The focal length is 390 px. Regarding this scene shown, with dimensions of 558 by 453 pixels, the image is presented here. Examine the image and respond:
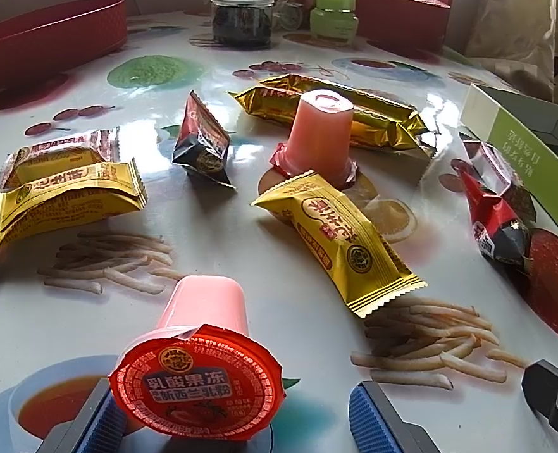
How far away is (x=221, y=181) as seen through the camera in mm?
193

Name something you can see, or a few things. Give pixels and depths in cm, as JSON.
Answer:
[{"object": "pink jelly cup", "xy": [197, 388], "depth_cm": 9.0}, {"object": "red handled basket", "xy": [390, 2], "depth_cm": 46.0}, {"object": "dark jar", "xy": [241, 18], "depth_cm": 38.4}, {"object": "red oval bowl", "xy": [42, 40], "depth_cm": 30.3}, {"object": "green jar", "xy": [336, 14], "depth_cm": 42.5}]

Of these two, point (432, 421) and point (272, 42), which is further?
point (272, 42)

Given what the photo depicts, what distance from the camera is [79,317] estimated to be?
0.133 metres

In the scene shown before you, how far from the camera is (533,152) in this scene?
0.227 m

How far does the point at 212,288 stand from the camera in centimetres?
11.6

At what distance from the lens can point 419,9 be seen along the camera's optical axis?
46.5 cm

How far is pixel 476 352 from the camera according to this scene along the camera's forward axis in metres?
0.139

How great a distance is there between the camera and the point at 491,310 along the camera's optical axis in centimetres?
15.6

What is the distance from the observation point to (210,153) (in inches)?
7.10

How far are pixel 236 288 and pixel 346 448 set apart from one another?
0.063 m

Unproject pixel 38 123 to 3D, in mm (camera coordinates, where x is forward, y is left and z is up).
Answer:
(250, 178, 86)

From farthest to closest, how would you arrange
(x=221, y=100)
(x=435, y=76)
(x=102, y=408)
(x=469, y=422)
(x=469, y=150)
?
(x=435, y=76) → (x=221, y=100) → (x=469, y=150) → (x=469, y=422) → (x=102, y=408)

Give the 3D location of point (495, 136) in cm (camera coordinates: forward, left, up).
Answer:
(26.2, -16.7, 7.4)

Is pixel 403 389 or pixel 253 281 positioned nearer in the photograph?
pixel 403 389

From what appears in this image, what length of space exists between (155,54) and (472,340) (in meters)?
0.378

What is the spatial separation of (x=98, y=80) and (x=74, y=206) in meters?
0.208

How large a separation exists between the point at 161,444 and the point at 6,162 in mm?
184
